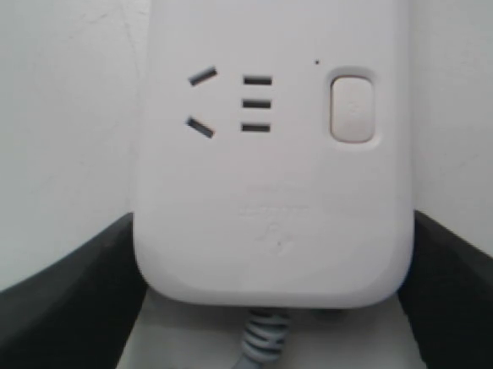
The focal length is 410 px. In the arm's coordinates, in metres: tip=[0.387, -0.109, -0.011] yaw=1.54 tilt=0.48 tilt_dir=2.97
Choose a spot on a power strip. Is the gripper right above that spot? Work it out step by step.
Power strip: pixel (275, 175)
Going straight down, the gripper lands at: (274, 258)
Offset right in the image ≈ -0.002 m
Offset up in the image ≈ 0.023 m
Image right, in the arm's axes = (cos(yaw), sin(yaw)) = (cos(1.54), sin(1.54)) = (0.031, 1.000)
Image up, in the arm's axes = (-sin(yaw), cos(yaw)) = (-1.000, 0.031)
Move = offset right × image right + offset up × image up = -0.002 × (0.031, 1.000) + 0.023 × (-1.000, 0.031) = (-0.023, -0.001) m
New position = tip + move = (0.387, -0.109) + (-0.023, -0.001) = (0.364, -0.110) m
Distance to move = √((-0.023)² + (-0.001)²) = 0.023 m
Lined up (within 0.02 m)? 0.023 ≥ 0.02, so no
